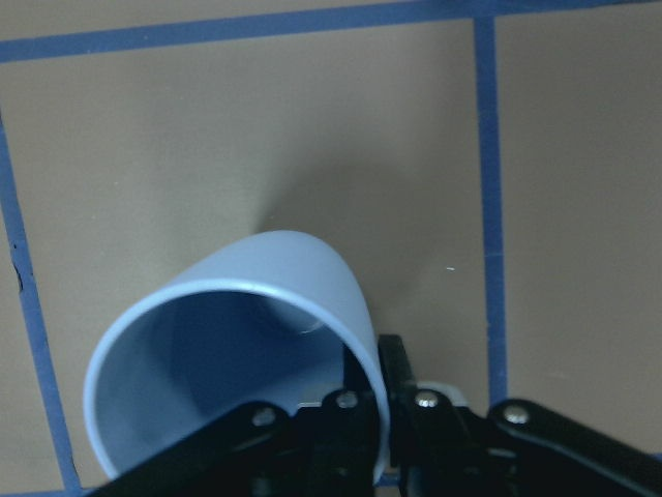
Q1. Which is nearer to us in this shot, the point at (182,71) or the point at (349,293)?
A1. The point at (349,293).

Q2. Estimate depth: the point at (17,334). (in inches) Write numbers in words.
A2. Nine inches.

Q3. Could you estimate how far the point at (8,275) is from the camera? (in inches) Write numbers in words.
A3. Nine inches.

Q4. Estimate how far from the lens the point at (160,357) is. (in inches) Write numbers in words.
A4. Six inches.

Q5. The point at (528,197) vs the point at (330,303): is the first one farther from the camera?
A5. Yes.

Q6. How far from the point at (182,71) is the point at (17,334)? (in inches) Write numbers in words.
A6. Six inches.

